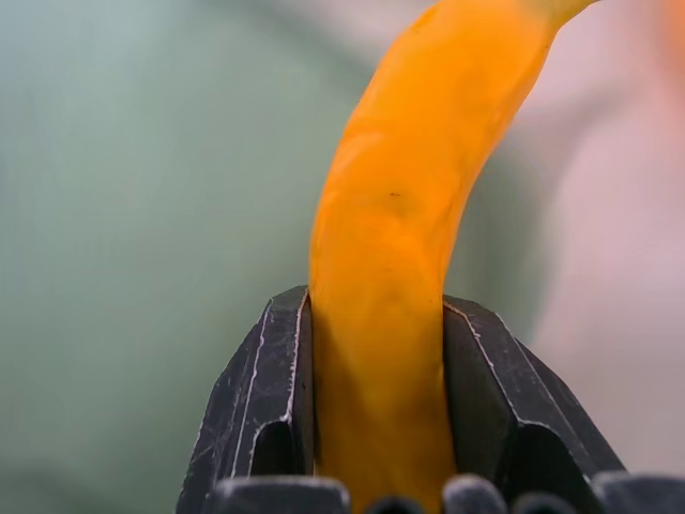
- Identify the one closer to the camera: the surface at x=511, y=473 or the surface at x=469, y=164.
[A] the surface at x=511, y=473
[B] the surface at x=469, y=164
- [A]
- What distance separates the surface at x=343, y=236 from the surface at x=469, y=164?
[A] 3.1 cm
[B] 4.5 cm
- [A]
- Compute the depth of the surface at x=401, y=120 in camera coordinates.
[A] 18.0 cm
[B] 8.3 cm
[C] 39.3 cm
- [B]
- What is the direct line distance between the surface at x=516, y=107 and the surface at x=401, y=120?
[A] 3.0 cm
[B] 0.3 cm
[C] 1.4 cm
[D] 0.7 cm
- [A]
